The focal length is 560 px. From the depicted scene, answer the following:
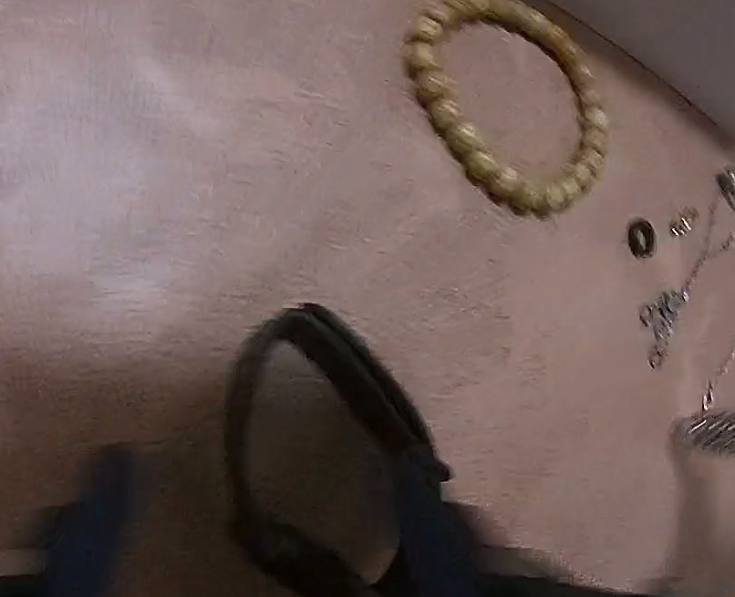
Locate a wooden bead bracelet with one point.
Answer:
(507, 102)

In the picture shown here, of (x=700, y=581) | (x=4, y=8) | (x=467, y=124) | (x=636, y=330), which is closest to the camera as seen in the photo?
(x=4, y=8)

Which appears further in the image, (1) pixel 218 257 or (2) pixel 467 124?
(2) pixel 467 124

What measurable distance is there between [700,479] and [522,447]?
11.4cm

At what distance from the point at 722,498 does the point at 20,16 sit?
1.052 ft

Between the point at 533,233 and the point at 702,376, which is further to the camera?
the point at 702,376

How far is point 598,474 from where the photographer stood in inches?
6.92

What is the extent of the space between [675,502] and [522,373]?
0.357 feet

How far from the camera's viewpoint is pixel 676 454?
0.195 metres

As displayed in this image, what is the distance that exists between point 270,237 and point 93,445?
65 millimetres

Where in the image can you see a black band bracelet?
(327, 465)

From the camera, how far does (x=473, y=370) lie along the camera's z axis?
155 mm

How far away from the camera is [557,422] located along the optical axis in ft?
0.550

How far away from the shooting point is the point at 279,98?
0.446 ft

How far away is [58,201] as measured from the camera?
4.45 inches

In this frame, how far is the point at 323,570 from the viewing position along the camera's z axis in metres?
0.133

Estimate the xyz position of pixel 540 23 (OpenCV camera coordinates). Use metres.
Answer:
(0.064, -0.094, 0.172)

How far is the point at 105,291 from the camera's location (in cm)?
11.7

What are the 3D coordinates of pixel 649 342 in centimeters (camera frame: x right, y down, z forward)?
(10.5, 1.5, 18.8)
